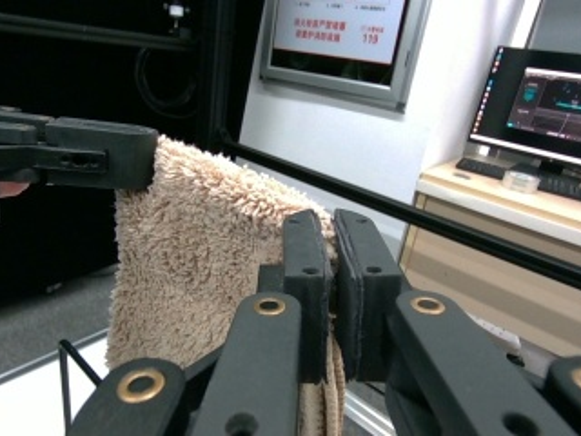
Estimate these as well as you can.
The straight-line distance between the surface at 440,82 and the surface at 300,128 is 54.3 cm.
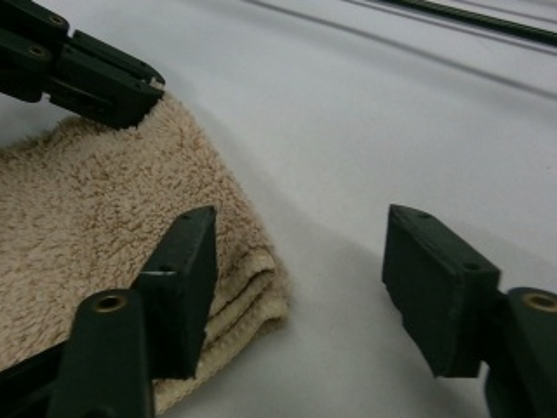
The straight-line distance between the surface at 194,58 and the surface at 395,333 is 16.2 cm.
